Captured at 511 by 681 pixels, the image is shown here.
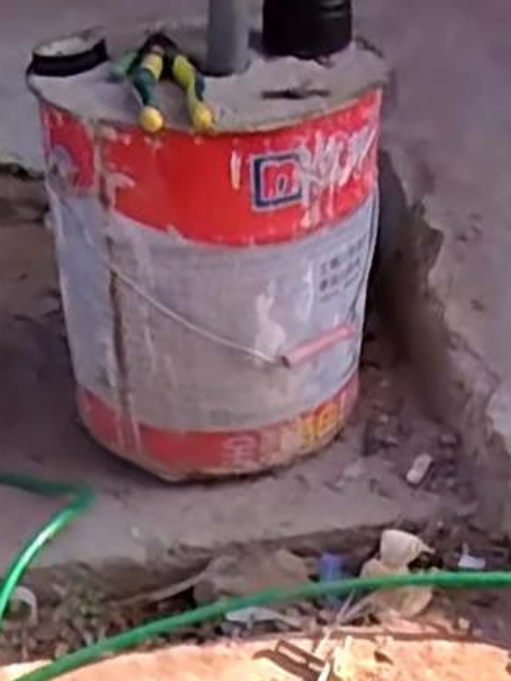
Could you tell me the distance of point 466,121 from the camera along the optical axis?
1.195 metres

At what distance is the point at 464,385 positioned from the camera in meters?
0.937

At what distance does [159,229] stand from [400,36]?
677mm

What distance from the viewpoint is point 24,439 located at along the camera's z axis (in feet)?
3.329

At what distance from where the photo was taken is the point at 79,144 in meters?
0.788

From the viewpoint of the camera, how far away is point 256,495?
927mm

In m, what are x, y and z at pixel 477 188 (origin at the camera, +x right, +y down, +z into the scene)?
(0.233, -0.160, 1.101)

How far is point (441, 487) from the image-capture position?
2.996 feet

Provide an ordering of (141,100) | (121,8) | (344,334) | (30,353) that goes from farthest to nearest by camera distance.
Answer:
(121,8) > (30,353) > (344,334) > (141,100)

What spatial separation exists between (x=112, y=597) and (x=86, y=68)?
0.430m

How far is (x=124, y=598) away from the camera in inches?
35.07

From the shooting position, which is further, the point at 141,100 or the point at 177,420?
the point at 177,420

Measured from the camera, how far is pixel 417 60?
131.4cm

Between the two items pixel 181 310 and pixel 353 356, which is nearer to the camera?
pixel 181 310

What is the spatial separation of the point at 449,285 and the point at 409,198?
148 millimetres

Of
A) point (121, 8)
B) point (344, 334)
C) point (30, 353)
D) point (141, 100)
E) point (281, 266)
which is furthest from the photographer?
point (121, 8)

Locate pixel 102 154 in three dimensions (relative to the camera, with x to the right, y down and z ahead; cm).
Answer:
(-11.3, -13.8, 77.8)

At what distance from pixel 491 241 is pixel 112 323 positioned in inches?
15.54

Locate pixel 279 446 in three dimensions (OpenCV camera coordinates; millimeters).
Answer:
(21, 91, 921)

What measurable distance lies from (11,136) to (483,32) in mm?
619

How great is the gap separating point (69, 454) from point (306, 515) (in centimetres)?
23.5

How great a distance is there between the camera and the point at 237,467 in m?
0.925

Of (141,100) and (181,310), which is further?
(181,310)
